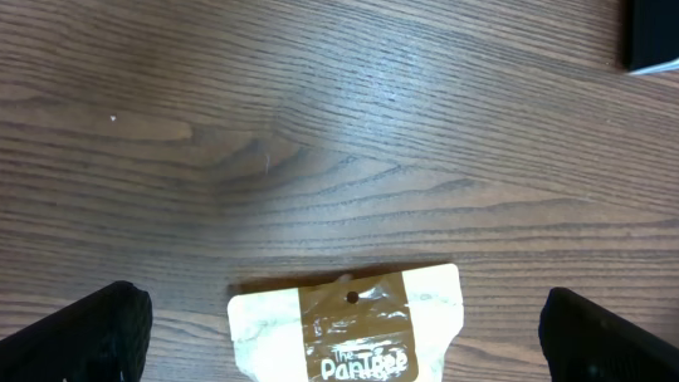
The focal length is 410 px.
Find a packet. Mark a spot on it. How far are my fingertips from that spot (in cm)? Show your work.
Where the fingertips would meet: pixel (336, 306), depth ≈ 9.5 cm
Packet: pixel (356, 332), depth ≈ 27.1 cm
Forward = object depth − fingertip depth = 27.1 − 9.5 = 17.6 cm
Right of the fingertips ≈ 1.2 cm
Down from the fingertips ≈ 7.9 cm
Total distance = √(forward² + right² + down²) = √(17.6² + 1.2² + 7.9²) = 19.3 cm
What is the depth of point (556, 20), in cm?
26.9
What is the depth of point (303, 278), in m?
0.275
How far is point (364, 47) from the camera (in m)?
0.252
